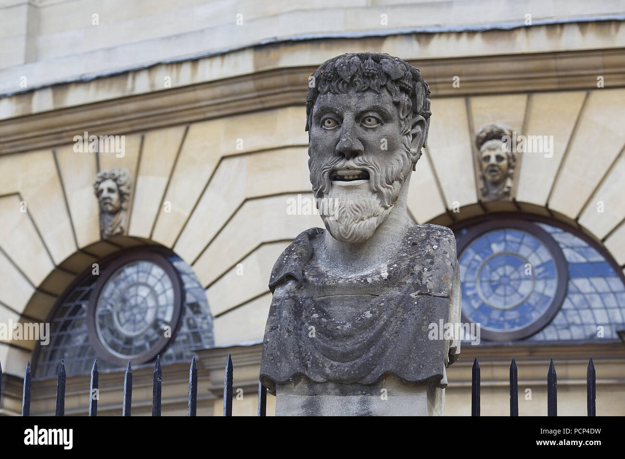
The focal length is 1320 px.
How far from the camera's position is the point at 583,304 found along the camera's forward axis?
54.6 feet

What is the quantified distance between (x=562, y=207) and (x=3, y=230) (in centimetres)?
841

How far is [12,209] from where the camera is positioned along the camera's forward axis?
19859 mm

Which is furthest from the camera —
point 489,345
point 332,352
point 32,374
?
point 32,374

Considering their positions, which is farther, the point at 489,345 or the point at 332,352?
the point at 489,345

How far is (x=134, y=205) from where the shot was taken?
61.9 feet

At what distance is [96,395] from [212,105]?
37.7 feet

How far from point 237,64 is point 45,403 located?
572cm

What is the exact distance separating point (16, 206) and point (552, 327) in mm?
8281

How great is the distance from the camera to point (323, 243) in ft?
24.7

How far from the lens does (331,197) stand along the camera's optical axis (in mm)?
7289

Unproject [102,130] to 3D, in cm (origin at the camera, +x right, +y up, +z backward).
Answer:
(-307, 144, -1925)

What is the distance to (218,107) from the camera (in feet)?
60.2

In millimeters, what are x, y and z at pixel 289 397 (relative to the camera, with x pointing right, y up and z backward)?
(-118, -866, -6777)

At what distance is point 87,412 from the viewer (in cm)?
1867

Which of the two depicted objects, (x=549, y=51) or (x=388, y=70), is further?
(x=549, y=51)

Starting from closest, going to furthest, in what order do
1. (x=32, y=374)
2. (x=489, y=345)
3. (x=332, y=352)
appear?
(x=332, y=352) → (x=489, y=345) → (x=32, y=374)

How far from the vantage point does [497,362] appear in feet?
53.6

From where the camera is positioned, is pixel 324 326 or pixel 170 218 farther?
pixel 170 218

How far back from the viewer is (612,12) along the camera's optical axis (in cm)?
1700

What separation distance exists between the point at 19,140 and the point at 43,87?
1017mm

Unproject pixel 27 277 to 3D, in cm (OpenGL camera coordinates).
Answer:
(-421, -70, -1944)
